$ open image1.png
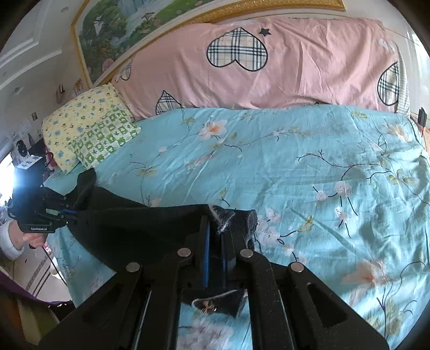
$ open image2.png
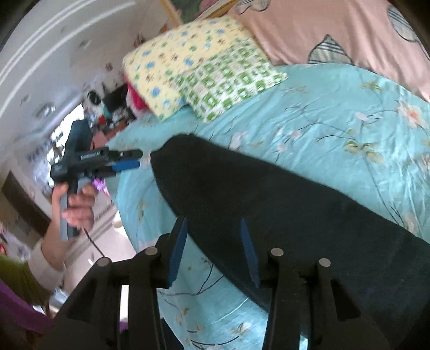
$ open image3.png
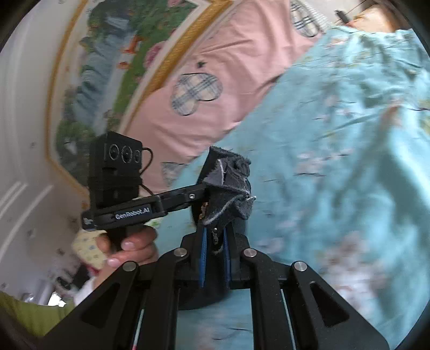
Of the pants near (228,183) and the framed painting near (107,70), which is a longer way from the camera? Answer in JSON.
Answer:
{"result": "framed painting"}
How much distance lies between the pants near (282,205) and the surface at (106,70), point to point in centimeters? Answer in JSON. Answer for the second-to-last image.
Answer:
{"result_cm": 316.5}
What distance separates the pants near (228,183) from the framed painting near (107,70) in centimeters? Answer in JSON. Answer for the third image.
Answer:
{"result_cm": 111.2}
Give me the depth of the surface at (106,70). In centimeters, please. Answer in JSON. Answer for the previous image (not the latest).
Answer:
{"result_cm": 191.3}
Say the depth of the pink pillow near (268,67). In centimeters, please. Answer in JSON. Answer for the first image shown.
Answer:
{"result_cm": 42.6}
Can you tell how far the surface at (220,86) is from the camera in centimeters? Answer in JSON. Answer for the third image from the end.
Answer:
{"result_cm": 52.2}
